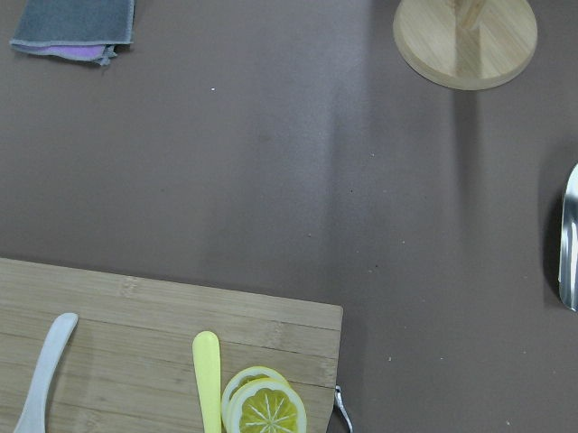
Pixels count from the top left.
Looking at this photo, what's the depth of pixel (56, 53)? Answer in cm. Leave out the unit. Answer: 45.6
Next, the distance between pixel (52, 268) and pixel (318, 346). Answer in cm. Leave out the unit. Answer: 24.4
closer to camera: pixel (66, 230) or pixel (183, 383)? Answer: pixel (183, 383)
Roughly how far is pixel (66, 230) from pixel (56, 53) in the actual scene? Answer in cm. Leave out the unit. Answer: 20.4
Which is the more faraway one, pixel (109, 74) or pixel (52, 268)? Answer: pixel (109, 74)
